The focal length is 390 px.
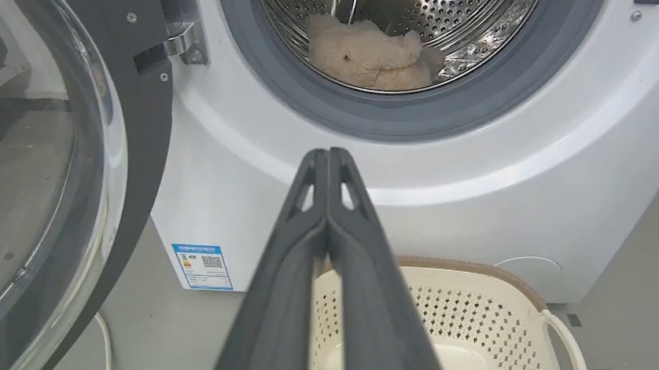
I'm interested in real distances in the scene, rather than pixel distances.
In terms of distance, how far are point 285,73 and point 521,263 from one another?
397 millimetres

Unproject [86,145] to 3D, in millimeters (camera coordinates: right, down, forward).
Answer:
(-162, -26, 255)

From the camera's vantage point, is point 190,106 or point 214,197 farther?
point 214,197

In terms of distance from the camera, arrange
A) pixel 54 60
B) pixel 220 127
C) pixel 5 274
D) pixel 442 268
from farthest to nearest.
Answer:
pixel 442 268 → pixel 220 127 → pixel 5 274 → pixel 54 60

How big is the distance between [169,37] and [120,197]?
0.160 meters

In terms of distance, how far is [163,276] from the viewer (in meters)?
0.672

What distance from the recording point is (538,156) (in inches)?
16.17

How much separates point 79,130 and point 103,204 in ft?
0.182

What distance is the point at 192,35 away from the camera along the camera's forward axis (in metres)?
0.343

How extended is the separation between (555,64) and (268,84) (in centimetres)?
28.1

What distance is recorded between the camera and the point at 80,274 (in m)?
0.238

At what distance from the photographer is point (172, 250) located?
1.822ft

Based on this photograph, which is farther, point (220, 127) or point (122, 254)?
point (220, 127)

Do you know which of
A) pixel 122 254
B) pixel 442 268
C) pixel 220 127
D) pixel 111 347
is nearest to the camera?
pixel 122 254

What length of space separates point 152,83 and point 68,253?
142 mm

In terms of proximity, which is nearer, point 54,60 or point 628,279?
point 54,60

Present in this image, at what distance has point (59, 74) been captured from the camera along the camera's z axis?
0.719 feet

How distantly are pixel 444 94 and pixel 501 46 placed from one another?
79mm

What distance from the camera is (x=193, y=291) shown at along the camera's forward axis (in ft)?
2.136

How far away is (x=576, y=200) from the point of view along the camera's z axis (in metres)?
0.434

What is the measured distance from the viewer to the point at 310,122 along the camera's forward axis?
1.362 ft

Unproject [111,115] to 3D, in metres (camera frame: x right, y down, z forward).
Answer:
(-0.134, -0.043, 0.233)

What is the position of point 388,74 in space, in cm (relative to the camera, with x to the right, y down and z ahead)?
(8.3, -15.7, 53.1)
